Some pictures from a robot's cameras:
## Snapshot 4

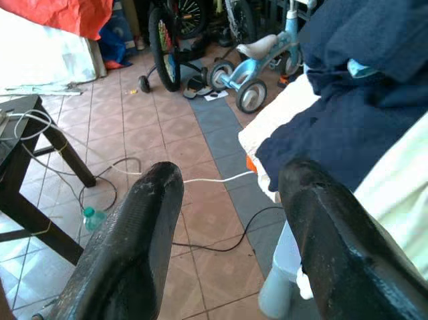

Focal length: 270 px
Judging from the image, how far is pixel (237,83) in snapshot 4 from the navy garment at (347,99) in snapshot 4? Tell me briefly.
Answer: Roughly 129.6 cm in a straight line.
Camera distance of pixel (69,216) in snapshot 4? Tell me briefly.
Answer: Around 108.6 cm.
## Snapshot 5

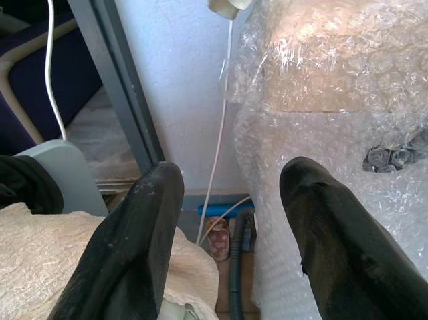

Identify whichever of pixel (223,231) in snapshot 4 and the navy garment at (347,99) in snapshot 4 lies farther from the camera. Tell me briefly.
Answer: Pixel (223,231) in snapshot 4, I'd say.
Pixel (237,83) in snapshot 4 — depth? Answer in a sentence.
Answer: I'd say 147.5 cm.
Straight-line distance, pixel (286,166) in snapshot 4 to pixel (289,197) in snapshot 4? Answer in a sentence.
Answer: That's roughly 1.4 cm.
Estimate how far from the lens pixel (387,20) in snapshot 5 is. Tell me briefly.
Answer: 13.2 cm, roughly.
